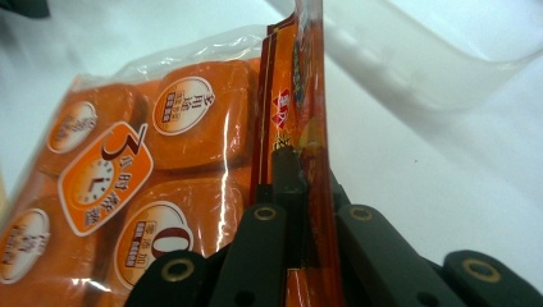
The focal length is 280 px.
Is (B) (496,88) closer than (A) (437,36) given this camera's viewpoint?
Yes

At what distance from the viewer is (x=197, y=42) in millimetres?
232

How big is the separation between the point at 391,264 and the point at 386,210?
0.110 metres

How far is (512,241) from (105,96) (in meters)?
0.258

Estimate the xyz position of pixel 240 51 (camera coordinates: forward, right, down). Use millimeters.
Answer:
(222, -25, -81)

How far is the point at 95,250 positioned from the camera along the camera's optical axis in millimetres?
141

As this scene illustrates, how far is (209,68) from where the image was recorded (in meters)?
0.178

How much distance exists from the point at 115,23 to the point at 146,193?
192mm

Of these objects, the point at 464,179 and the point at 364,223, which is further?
the point at 464,179

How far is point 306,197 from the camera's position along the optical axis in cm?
8.1

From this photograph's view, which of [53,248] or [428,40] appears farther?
[428,40]

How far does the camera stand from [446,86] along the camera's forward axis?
18.0 cm

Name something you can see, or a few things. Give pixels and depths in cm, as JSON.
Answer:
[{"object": "bag", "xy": [127, 186], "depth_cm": 15.9}]

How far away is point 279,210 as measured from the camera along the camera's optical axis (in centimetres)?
7.3

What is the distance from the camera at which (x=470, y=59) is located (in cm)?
18.6

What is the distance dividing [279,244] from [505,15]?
246 millimetres

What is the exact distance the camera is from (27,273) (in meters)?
0.144

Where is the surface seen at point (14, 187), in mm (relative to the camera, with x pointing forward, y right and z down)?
(197, -182, 24)
